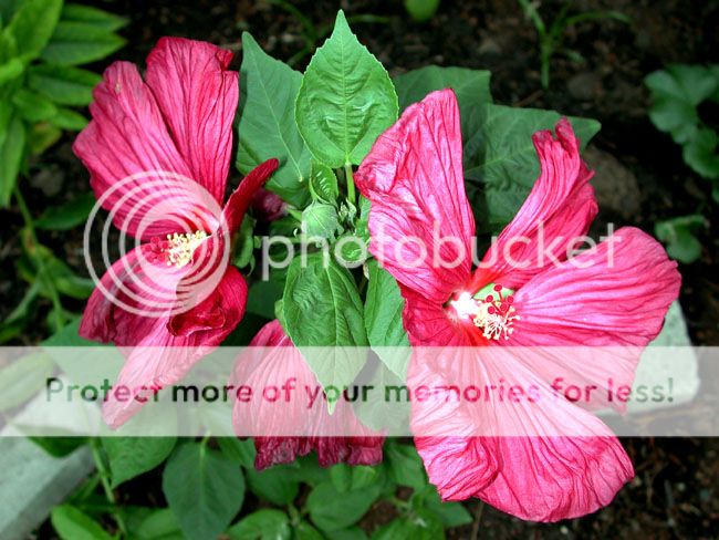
the hibiscus petal at 510,457 observed depth (inches): 20.7
Euclidean distance the point at 326,111 to the point at 305,401 (inches): 5.8
the large pink flower at 512,312 observed depth (inches): 22.0
the green leaf at 272,123 distance to camera (inches): 22.6
distance camera to the point at 175,161 (inches): 22.3
the point at 326,111 z-depth (inches): 21.1
camera depth of the point at 223,272 (inches): 21.3
true distance the green leaf at 272,123 to the hibiscus petal at 510,457 (inches): 7.7
